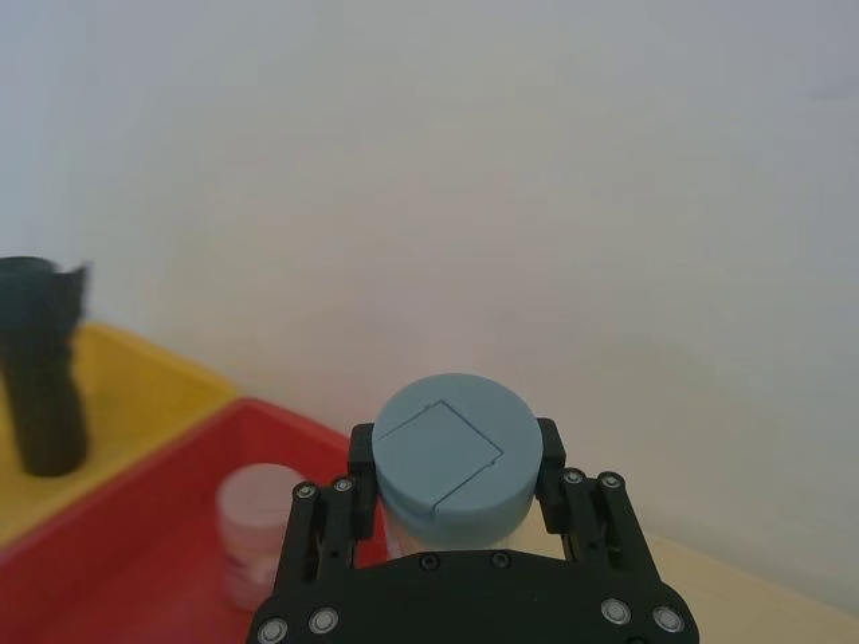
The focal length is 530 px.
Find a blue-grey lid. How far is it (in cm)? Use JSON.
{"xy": [451, 455], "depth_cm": 15.1}
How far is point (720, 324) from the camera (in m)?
0.322
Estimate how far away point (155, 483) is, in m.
0.319
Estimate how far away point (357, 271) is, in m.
0.426
